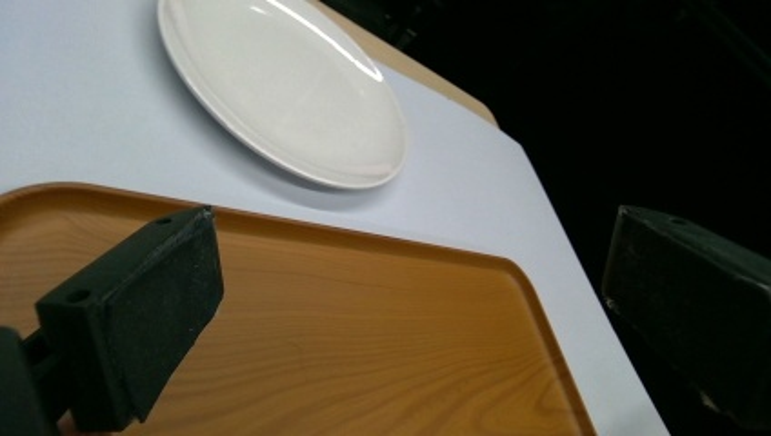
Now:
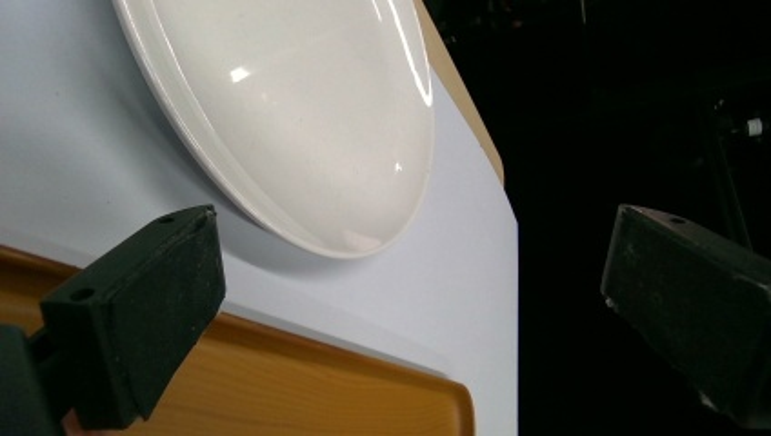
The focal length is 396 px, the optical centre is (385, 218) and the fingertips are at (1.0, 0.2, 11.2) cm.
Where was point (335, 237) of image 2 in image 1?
[351, 173]
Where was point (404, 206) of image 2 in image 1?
[394, 148]
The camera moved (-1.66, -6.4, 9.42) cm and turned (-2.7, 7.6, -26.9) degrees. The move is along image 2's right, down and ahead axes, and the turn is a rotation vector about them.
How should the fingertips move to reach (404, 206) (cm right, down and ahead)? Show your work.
In image 1: (394, 148)
Lens distortion: small
Corrected for the turn = (394, 148) rotated by (2.7, -7.6, 26.9) degrees = (379, 129)
Parallax in y = 129 - 206 = -77 px
Pixels from centre = 129 - 218 = -89 px
Depth = (focal length * move down - pixels from centre * move ahead) / parallax = (396 * (-6.4) - (-89) * 9.42) / (-77) = (-2534.4 - (-838.38)) / (-77) = -1696.02 / (-77) = 22.0 cm
Right of the camera = (x - centre x) * depth / focal length = (404 - 385) * 22.0 / 396 = 1.1 cm
Down from the camera = (y - centre y) * depth / focal length = (206 - 218) * 22.0 / 396 = -0.7 cm
Offset = (right, down, depth) - fingertips = (1.1, -0.7, 22.0) - (1.0, 0.2, 11.2) = (0.1, -0.9, 10.8) cm
Between the fingers? no
